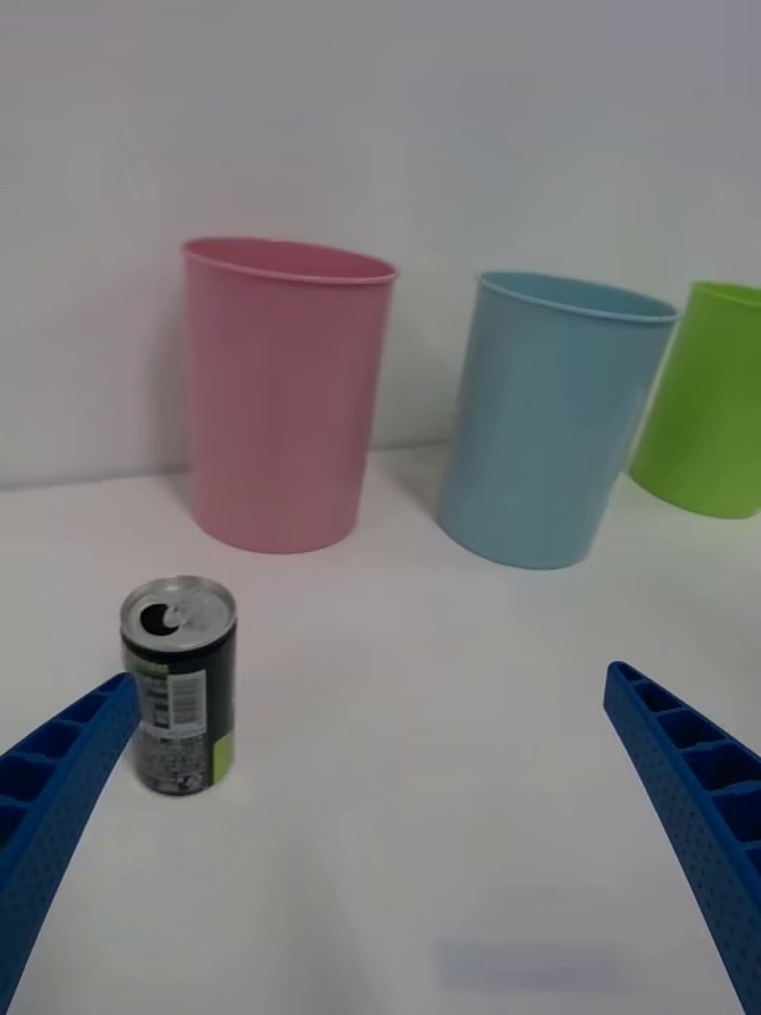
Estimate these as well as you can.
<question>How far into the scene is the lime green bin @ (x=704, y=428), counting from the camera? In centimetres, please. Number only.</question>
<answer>65.8</answer>
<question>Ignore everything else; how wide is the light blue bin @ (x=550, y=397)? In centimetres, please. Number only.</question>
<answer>14.3</answer>
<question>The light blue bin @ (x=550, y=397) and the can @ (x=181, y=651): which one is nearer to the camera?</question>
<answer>can</answer>
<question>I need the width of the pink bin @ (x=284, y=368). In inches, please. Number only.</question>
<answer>5.7</answer>
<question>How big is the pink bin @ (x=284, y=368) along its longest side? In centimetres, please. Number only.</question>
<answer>27.0</answer>
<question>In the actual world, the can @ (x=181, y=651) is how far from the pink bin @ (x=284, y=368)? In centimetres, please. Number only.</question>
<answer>23.8</answer>
